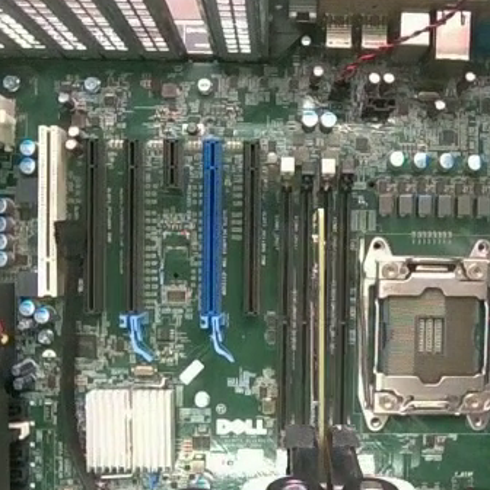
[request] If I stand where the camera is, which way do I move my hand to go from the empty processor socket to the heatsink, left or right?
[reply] left
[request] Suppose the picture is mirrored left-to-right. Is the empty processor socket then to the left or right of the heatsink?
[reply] left
